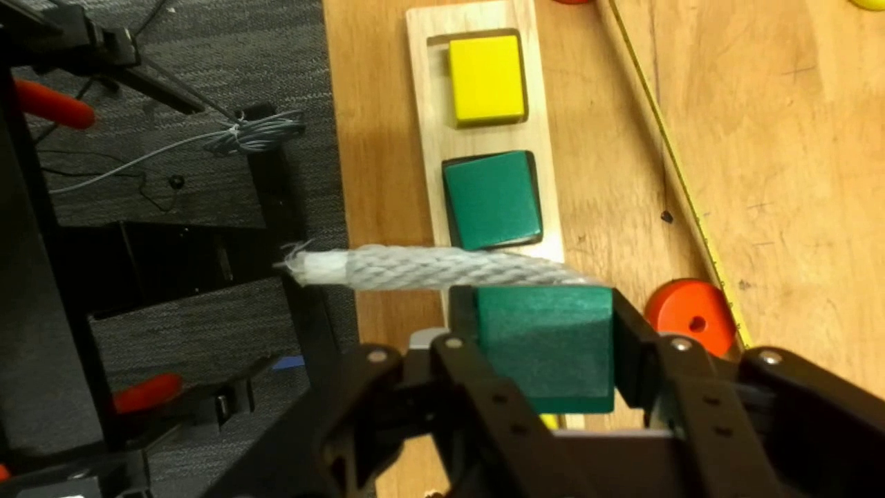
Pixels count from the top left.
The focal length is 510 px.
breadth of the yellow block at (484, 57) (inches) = 1.1
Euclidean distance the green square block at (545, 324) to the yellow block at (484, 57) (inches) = 4.5
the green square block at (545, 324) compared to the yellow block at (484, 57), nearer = green square block
